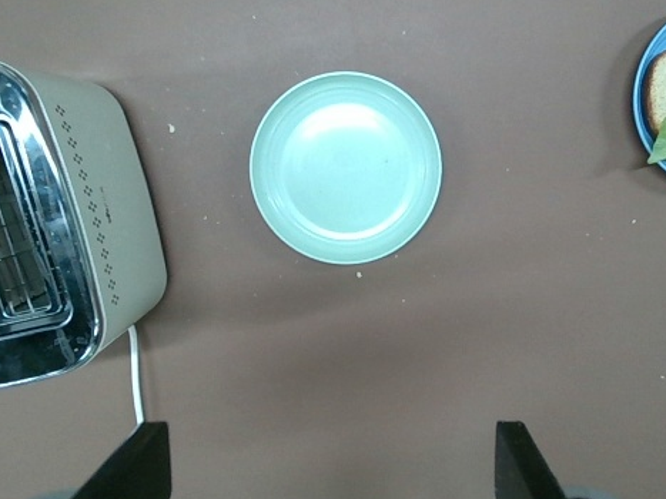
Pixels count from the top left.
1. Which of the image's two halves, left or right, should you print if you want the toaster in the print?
left
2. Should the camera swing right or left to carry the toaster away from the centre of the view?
right
